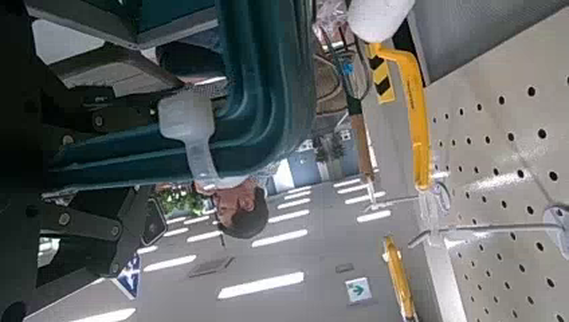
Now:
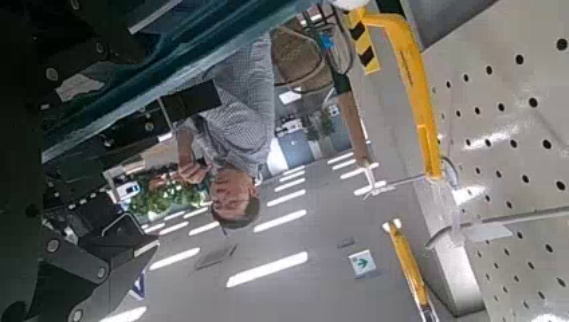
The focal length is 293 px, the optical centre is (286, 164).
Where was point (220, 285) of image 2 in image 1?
[213, 295]
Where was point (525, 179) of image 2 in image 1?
[504, 204]
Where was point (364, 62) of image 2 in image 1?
[380, 91]
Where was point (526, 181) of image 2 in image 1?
[504, 206]
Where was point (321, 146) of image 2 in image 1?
[329, 169]
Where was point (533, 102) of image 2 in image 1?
[511, 136]
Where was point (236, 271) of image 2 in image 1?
[230, 283]
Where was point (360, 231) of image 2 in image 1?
[359, 258]
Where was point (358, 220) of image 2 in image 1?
[359, 246]
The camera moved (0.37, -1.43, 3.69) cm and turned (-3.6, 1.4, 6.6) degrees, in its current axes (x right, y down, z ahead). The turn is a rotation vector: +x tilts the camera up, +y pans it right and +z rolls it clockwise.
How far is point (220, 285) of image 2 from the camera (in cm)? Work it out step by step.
Match in image 1: (213, 295)
Lens distortion: small
With the camera's turn undone = (213, 295) rotated by (3.6, -1.4, -6.6) degrees = (222, 282)
Shift in y = 282 - 285 = -3 px, too small to triangulate
Estimated depth ≈ 368.0 cm
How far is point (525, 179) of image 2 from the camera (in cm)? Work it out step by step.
Match in image 1: (504, 204)
Lens distortion: small
With the camera's turn undone = (504, 204) rotated by (3.6, -1.4, -6.6) degrees = (494, 161)
Shift in x = 494 - 525 = -31 px
Pixels from centre = 494 - 286 = 208 px
Depth = (focal length × move right - pixels from centre × move ahead) / shift = (293 × 0.37 - 208 × 3.69) / (-31) = (108.41 - 767.52) / (-31) = -659.11 / (-31) = 21.3 cm
